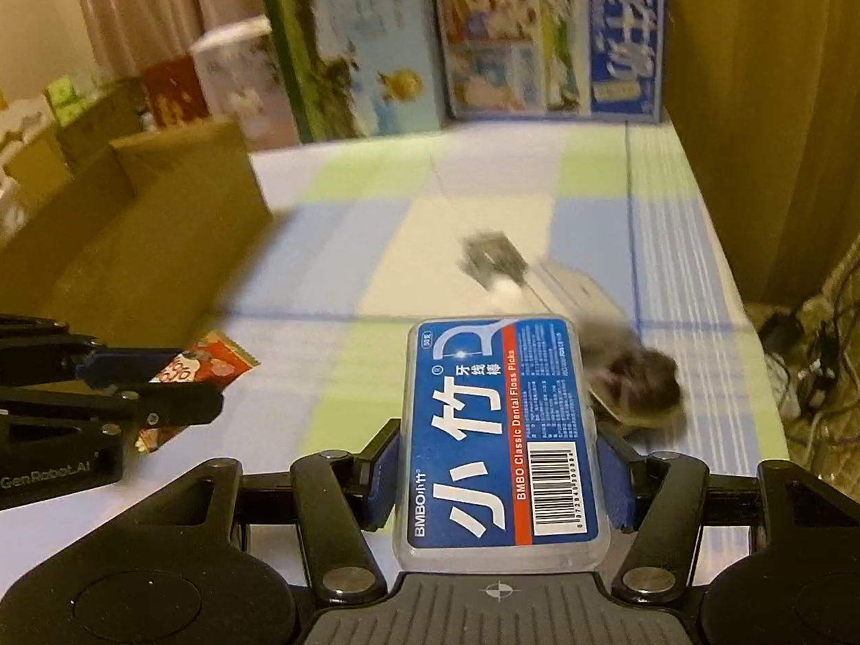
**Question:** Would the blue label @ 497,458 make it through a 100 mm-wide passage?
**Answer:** Yes.

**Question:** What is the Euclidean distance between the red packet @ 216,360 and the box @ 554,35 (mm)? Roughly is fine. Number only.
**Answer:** 537

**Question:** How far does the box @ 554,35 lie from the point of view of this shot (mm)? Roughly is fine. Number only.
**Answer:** 558

